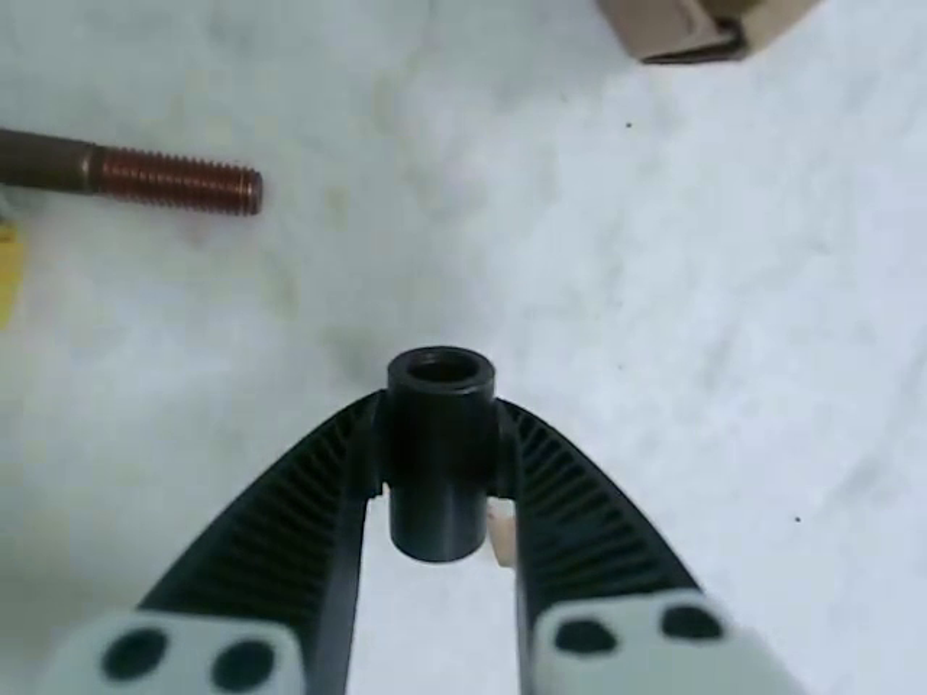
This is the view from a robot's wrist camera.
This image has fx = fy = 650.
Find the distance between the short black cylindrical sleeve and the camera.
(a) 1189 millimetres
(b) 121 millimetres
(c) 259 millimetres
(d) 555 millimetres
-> (b) 121 millimetres
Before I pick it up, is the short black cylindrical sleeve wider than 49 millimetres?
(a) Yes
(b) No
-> (b) No
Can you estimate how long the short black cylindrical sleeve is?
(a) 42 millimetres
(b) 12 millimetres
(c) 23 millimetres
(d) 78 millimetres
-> (a) 42 millimetres
